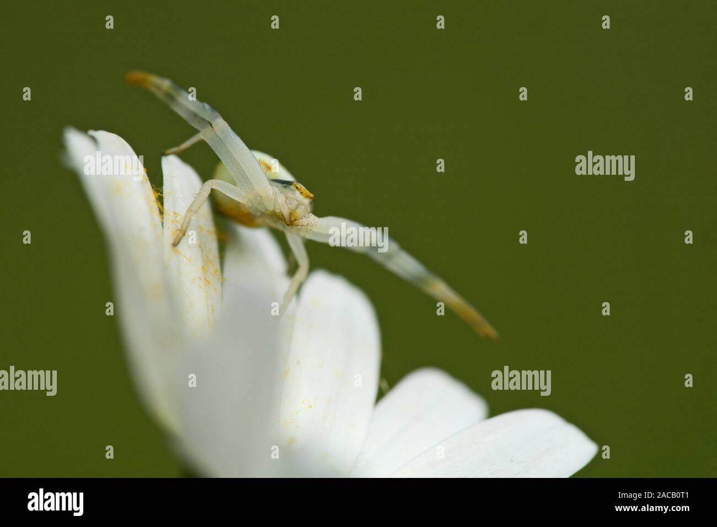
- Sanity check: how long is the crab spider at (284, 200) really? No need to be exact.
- 2 centimeters
